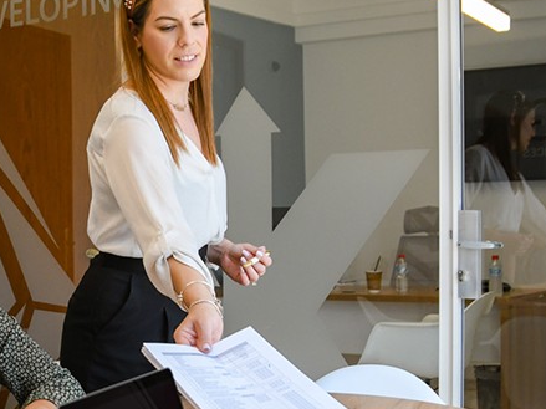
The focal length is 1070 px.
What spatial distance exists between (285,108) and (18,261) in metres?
1.51

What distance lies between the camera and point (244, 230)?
13.9 ft

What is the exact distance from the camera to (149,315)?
249cm

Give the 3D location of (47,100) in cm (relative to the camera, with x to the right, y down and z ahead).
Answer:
(-102, -48, 479)

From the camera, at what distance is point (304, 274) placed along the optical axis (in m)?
4.11

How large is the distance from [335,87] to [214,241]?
1518 millimetres

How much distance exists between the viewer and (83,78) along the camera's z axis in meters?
4.68

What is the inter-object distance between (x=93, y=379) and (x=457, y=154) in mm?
1809

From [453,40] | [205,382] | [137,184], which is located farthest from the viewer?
[453,40]

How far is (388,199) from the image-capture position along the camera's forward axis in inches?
156

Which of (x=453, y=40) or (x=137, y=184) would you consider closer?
(x=137, y=184)

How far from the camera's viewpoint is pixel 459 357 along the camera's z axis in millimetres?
3866

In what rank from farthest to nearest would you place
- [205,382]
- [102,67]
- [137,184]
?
[102,67] → [137,184] → [205,382]

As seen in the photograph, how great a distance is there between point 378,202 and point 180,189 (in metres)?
1.59

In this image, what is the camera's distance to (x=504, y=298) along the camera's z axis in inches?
151

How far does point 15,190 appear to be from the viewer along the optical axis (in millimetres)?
4856

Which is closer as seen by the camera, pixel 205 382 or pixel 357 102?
pixel 205 382

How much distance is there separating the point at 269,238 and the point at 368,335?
53 cm

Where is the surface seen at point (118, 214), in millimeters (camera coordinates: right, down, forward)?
(-366, 23, 2526)

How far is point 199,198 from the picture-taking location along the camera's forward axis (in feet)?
8.42

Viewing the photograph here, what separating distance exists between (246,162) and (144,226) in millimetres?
1936

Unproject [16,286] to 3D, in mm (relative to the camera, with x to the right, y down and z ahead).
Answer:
(-1179, 378, 4841)
